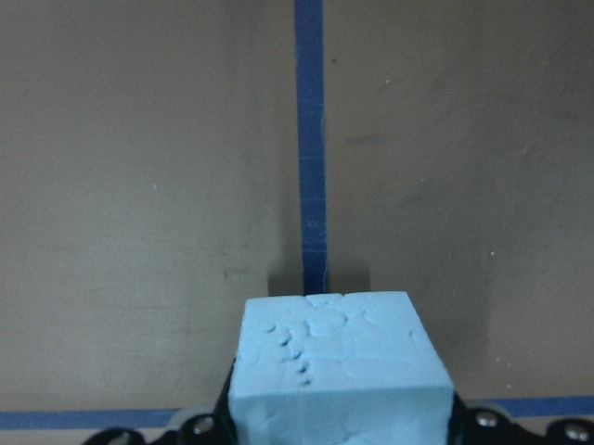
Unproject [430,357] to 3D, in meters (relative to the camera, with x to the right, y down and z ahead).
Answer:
(0.035, 0.036, 0.116)

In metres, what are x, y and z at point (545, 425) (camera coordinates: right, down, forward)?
(0.111, 0.092, 0.193)

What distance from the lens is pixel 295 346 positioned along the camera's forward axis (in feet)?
0.408

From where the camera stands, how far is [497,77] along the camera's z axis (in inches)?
6.14

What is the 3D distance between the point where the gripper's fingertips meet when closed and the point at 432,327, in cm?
5.1

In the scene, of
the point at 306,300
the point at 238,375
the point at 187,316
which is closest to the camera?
the point at 238,375

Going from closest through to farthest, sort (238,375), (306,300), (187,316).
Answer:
(238,375)
(306,300)
(187,316)

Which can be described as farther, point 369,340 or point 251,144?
point 251,144

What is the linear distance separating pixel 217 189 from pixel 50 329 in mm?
96

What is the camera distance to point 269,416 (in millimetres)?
108

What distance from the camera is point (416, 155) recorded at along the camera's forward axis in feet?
0.536

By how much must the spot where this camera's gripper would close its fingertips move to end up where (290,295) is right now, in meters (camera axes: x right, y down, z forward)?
(-0.015, -0.028, 0.018)

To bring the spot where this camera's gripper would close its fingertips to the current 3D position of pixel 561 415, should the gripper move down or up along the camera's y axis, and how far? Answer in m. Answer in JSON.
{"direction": "down", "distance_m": 0.029}

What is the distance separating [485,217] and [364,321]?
7.0cm

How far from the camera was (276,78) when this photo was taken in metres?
0.157

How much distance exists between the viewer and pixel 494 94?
6.20 inches

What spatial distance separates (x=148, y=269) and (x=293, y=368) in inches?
3.46

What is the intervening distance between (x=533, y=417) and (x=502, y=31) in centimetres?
16.4

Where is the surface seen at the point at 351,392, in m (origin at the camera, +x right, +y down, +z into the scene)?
(0.013, 0.042, 0.108)

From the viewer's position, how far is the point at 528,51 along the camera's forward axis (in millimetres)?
154

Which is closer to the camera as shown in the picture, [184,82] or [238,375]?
[238,375]

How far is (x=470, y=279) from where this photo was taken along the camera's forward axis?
0.176 m

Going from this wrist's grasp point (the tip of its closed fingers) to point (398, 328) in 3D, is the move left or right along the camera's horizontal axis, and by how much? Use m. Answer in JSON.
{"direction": "right", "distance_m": 0.019}

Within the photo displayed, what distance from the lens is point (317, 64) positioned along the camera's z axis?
15.6 centimetres

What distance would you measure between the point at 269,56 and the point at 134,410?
16.2cm

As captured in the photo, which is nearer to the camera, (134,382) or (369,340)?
(369,340)
